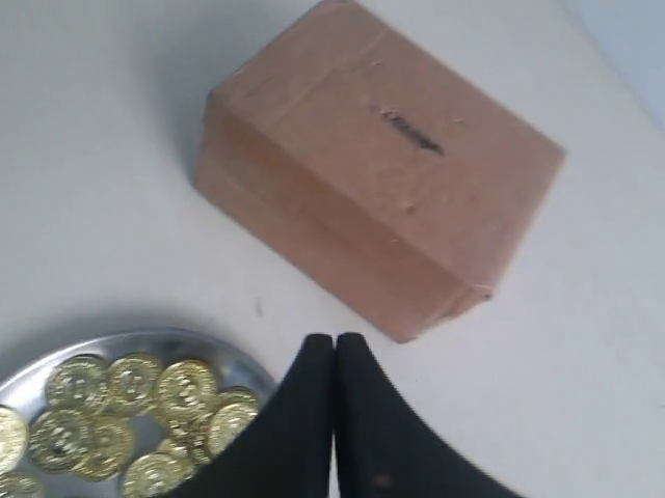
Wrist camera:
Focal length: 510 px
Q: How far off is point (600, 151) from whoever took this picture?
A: 52.3 cm.
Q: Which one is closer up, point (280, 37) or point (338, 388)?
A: Point (338, 388).
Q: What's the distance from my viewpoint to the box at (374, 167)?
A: 28.9 cm.
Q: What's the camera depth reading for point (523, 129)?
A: 33.3 cm.
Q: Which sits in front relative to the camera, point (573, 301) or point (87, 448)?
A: Point (87, 448).
